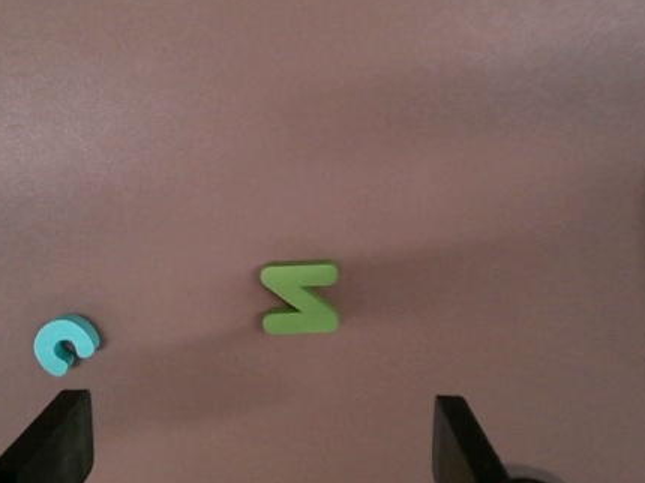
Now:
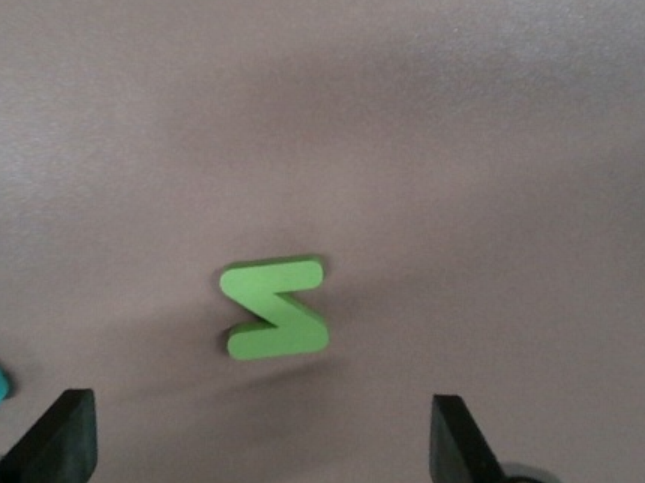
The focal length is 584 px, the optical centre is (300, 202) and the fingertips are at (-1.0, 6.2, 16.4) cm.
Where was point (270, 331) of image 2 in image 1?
[295, 315]
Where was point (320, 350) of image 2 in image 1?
[332, 331]
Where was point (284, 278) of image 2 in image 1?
[308, 275]
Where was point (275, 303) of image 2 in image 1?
[300, 294]
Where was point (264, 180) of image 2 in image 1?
[298, 201]
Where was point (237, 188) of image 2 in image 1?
[278, 206]
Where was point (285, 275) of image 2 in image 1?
[309, 273]
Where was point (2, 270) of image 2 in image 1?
[99, 255]
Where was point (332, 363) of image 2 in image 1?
[341, 342]
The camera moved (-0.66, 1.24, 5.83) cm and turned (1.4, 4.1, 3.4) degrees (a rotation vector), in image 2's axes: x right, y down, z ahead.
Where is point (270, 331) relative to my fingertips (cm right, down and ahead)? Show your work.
In image 1: (295, 315)
Lens distortion: small, but the point shifts too little to triangulate reliably
Estimated depth ≈ 18.3 cm
Right of the camera = (x - centre x) * depth / focal length = (270 - 300) * 18.3 / 584 = -0.9 cm
Down from the camera = (y - centre y) * depth / focal length = (331 - 202) * 18.3 / 584 = 4.0 cm
Offset = (right, down, depth) - fingertips = (-0.9, 4.0, 18.3) - (-1.0, 6.2, 16.4) = (0.1, -2.2, 1.9) cm
Between the fingers? no
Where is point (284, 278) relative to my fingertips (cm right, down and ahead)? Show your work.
In image 1: (308, 275)
Lens distortion: small, but the point shifts too little to triangulate reliably
Estimated depth ≈ 18.1 cm
Right of the camera = (x - centre x) * depth / focal length = (284 - 300) * 18.1 / 584 = -0.5 cm
Down from the camera = (y - centre y) * depth / focal length = (278 - 202) * 18.1 / 584 = 2.4 cm
Offset = (right, down, depth) - fingertips = (-0.5, 2.4, 18.1) - (-1.0, 6.2, 16.4) = (0.5, -3.8, 1.7) cm
Between the fingers? no
